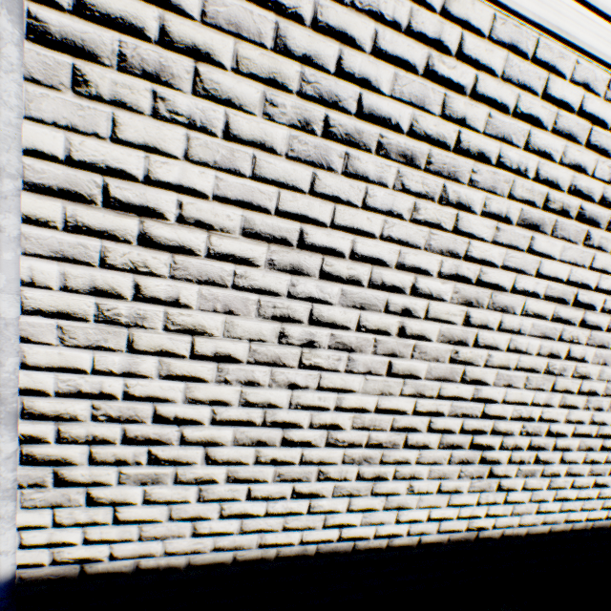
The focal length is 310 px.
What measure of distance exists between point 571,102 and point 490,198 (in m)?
0.61

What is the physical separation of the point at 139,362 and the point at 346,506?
149 centimetres

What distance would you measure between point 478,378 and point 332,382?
3.12ft

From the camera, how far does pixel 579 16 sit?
4.65 ft

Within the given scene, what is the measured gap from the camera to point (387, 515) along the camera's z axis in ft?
6.54

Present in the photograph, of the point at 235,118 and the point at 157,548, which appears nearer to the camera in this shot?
the point at 235,118

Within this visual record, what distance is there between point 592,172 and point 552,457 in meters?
1.96

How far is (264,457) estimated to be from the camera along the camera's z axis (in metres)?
1.64

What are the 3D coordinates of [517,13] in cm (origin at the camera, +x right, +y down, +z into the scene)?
(94, -129, 135)

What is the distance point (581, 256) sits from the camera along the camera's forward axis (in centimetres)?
181

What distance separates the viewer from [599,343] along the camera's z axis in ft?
6.73

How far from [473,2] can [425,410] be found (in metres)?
1.99

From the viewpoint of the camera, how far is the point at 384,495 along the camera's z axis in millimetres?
1938

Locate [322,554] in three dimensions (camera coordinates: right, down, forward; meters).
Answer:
(0.11, 1.58, 1.94)

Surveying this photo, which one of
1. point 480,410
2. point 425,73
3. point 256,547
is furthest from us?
point 480,410

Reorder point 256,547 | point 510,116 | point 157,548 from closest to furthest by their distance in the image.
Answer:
point 510,116, point 157,548, point 256,547

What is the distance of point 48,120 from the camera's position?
105cm

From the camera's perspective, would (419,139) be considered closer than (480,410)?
Yes

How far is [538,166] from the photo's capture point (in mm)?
1578

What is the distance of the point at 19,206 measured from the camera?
1147 mm

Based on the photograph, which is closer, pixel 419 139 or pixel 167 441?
pixel 419 139

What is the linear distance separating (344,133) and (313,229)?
0.42m

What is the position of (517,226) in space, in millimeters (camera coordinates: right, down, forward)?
(1143, -424, 1645)
